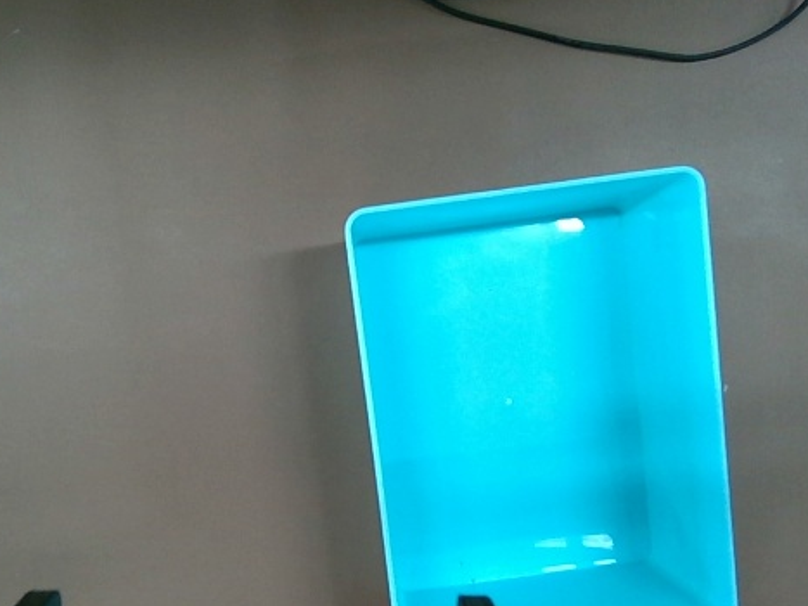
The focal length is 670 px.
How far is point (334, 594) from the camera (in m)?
0.57
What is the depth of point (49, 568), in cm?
56.4
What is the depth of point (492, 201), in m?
0.46
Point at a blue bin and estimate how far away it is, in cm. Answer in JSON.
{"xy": [535, 321], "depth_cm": 54.8}
